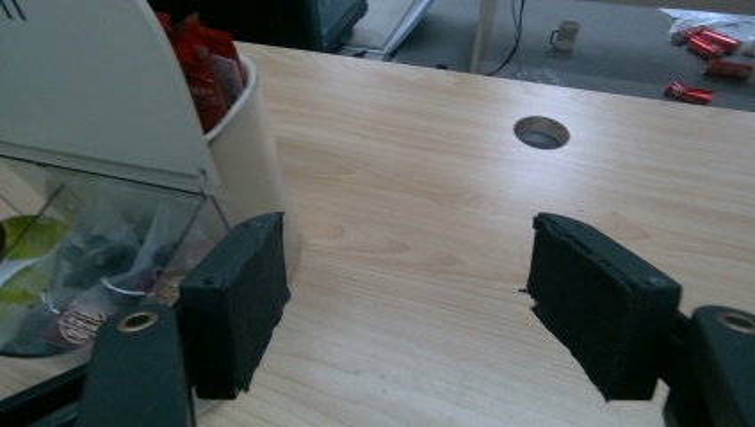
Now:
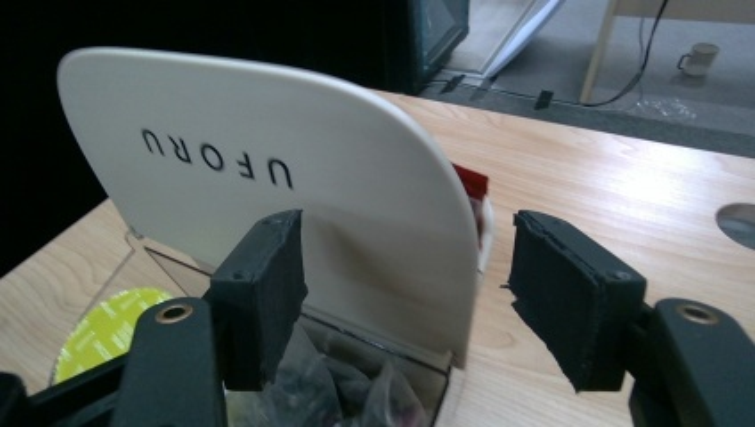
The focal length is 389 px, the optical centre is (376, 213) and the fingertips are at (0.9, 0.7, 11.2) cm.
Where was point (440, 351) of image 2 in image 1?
[195, 176]
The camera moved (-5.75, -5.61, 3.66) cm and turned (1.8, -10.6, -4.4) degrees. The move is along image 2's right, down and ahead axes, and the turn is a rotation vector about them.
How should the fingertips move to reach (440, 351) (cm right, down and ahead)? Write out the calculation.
Same point in image 1: (195, 176)
Lens distortion: small
Corrected for the turn = (195, 176) rotated by (-1.8, 10.6, 4.4) degrees = (279, 180)
Parallax in y = 180 - 351 = -171 px
Pixels from centre = 180 - 213 = -33 px
Depth = (focal length × move down - pixels from centre × move ahead) / parallax = (389 × (-5.61) - (-33) × 3.66) / (-171) = (-2182.29 - (-120.78)) / (-171) = -2061.51 / (-171) = 12.1 cm
Right of the camera = (x - centre x) × depth / focal length = (440 - 376) × 12.1 / 389 = 2.0 cm
Down from the camera = (y - centre y) × depth / focal length = (351 - 213) × 12.1 / 389 = 4.3 cm
From the fingertips = (right, down, depth) - fingertips = (2.0, 4.3, 12.1) - (0.9, 0.7, 11.2) = (1.1, 3.6, 0.9) cm
Would closing now pinch that exact spot? no
